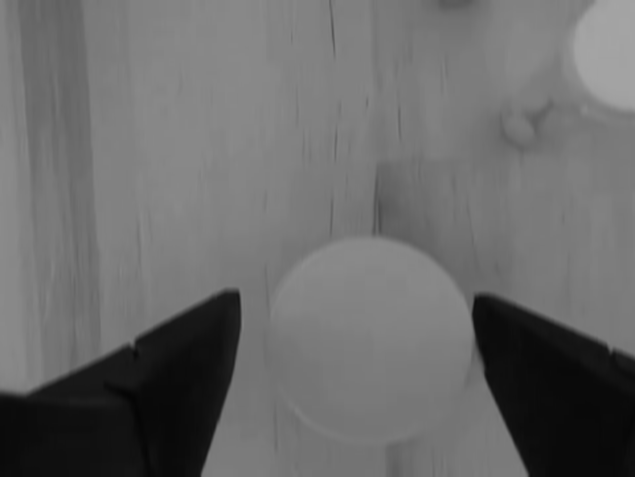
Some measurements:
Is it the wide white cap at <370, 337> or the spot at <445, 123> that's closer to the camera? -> Going with the wide white cap at <370, 337>.
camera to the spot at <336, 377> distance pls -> 0.092 meters or so.
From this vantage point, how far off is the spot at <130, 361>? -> I'd estimate 0.069 meters.
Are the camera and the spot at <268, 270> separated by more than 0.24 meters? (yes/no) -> no
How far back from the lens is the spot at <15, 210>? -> It's 0.174 meters away.
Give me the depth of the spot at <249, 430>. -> The depth is 0.166 meters.
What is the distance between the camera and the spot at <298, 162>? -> 0.160 meters or so.
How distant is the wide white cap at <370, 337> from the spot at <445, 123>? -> 0.095 meters or so.
